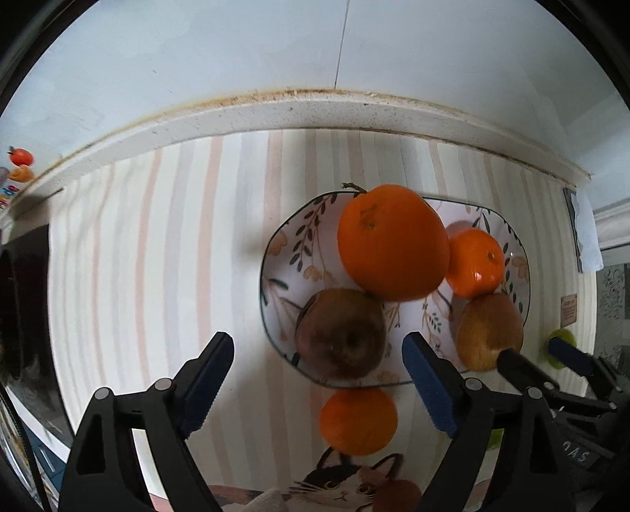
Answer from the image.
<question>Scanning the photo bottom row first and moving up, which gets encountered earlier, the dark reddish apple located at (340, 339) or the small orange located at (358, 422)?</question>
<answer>the small orange</answer>
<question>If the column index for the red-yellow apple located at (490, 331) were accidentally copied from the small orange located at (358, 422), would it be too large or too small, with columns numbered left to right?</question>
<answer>too small</answer>
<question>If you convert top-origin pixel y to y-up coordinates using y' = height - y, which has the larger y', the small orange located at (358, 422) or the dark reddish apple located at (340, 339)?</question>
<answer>the dark reddish apple</answer>
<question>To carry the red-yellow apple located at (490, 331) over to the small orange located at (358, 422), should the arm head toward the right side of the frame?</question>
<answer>no</answer>
